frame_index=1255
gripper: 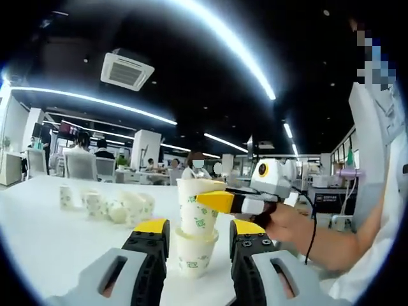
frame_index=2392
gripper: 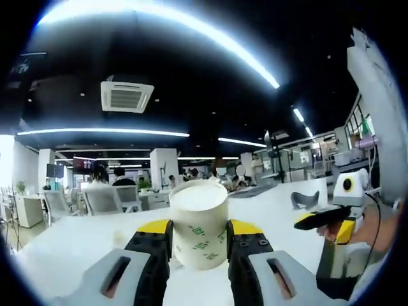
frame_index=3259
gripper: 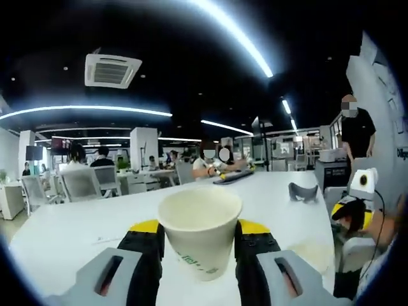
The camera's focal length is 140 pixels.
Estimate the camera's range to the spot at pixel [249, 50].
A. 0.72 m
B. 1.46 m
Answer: B
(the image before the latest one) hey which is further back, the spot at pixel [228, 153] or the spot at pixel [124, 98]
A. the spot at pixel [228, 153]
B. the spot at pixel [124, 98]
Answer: A
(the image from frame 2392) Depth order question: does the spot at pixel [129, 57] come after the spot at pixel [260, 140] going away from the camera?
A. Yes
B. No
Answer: B
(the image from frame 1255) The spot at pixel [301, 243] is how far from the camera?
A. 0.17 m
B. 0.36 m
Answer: A
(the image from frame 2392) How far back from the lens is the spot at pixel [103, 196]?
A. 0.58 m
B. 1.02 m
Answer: B
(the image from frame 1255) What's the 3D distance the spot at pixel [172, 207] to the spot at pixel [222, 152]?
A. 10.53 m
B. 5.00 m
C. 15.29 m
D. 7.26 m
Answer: B
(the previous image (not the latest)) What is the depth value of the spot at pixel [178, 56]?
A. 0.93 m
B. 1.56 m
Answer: B
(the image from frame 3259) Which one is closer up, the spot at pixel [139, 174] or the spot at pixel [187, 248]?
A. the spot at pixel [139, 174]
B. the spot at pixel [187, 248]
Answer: B
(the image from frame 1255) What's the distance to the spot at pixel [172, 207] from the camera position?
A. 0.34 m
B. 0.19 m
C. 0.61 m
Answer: C
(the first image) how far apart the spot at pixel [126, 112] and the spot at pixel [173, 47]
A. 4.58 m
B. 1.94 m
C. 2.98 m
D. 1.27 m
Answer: C
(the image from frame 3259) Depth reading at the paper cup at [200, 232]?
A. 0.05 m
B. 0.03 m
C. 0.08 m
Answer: C
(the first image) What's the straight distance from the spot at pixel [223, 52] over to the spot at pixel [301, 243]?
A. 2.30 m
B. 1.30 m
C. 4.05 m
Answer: A
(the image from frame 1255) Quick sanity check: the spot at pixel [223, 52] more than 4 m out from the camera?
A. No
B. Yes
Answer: A
